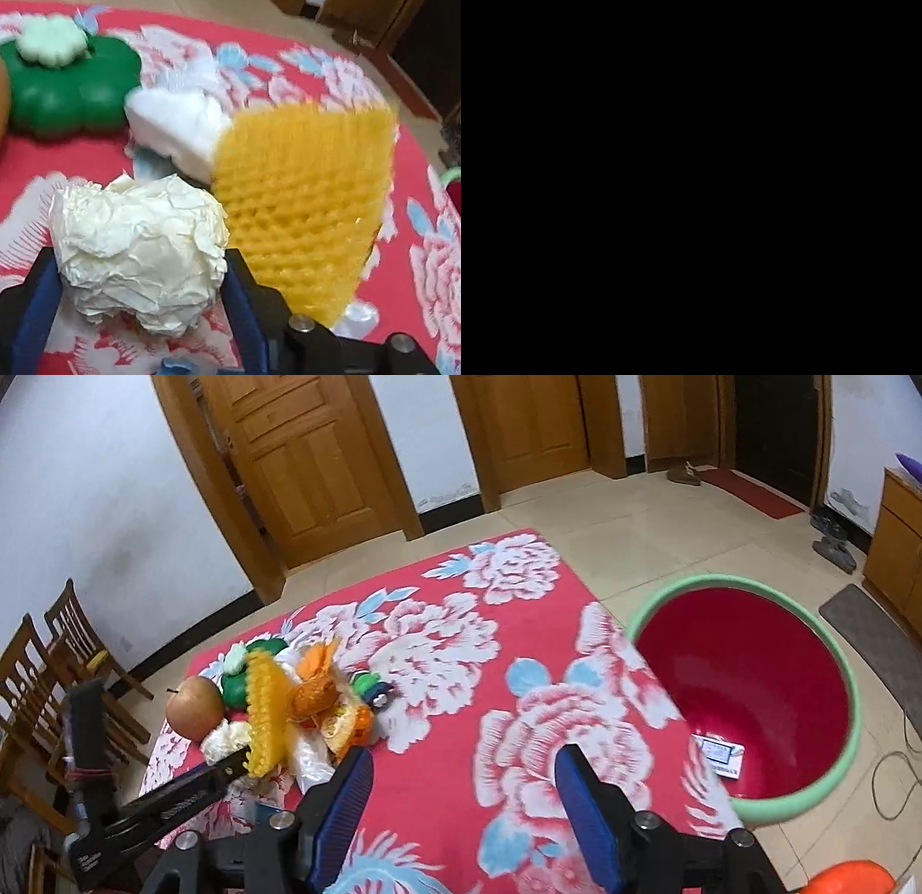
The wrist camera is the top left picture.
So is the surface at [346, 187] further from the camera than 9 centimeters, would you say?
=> yep
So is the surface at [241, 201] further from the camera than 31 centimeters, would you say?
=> nope
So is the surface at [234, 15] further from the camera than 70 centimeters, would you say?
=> yep
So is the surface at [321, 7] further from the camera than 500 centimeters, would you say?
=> nope
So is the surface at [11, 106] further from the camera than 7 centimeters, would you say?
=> yep
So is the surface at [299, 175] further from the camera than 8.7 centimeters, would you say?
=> yep
